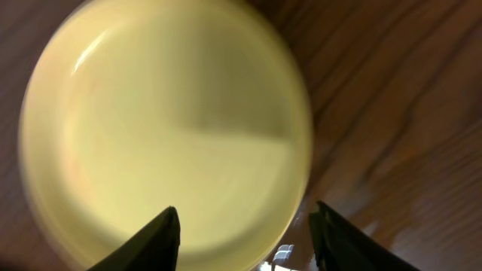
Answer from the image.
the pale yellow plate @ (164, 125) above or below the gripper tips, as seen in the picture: Above.
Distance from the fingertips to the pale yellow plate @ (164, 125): 9 centimeters.
